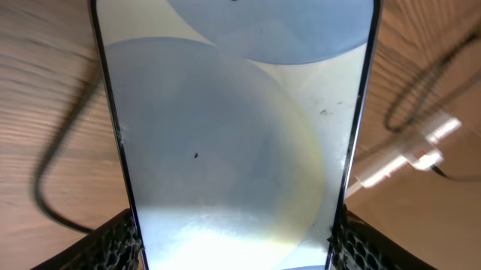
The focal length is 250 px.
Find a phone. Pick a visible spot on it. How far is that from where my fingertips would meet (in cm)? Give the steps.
Where the fingertips would meet: pixel (238, 221), depth ≈ 9.5 cm
Phone: pixel (236, 74), depth ≈ 7.3 cm
Ahead = object depth - fingertip depth = 7.3 - 9.5 = -2.2 cm
Right of the fingertips ≈ 0.0 cm
Down from the fingertips ≈ -5.2 cm
Distance = √(ahead² + right² + down²) = √((-2.2)² + 0.0² + (-5.2)²) = 5.6 cm
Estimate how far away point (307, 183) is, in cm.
8.4
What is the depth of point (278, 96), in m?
0.07
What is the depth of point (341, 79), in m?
0.07
